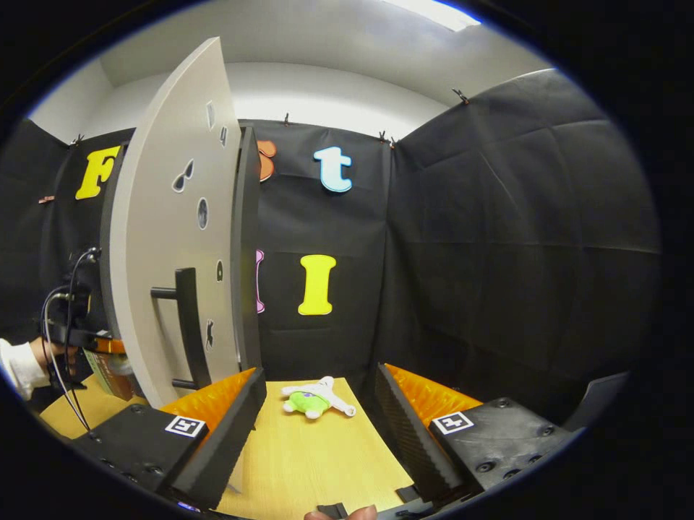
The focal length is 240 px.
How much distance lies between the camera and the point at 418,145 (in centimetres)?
84.4

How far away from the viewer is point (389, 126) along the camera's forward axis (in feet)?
3.564

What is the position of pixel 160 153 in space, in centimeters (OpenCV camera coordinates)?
(-13.0, -9.0, 10.9)

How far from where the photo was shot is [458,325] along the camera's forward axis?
0.657m

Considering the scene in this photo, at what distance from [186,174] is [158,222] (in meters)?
0.074

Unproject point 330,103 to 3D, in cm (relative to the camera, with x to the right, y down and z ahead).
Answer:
(-5.1, -93.1, 96.1)

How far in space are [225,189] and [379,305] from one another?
90.8 centimetres

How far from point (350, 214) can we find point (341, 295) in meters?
0.401

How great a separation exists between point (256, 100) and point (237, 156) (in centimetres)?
80.8

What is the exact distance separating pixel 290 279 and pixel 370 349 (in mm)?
565

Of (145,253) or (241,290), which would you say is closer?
(145,253)

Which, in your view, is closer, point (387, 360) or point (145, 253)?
point (145, 253)

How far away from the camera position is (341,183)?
0.959 metres

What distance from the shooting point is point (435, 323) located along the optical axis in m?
0.759

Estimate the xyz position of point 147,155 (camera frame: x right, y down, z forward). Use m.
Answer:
(-0.124, -0.079, 0.092)

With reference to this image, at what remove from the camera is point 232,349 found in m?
0.375

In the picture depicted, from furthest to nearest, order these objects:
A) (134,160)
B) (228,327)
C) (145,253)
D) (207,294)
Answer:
(228,327) → (207,294) → (145,253) → (134,160)

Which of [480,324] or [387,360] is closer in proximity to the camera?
[480,324]

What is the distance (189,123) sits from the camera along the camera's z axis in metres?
0.143

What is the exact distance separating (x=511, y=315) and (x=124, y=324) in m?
0.696

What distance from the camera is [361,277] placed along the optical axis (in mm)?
1035

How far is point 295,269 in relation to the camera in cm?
91.4

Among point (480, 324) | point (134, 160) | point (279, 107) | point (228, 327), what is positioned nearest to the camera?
point (134, 160)
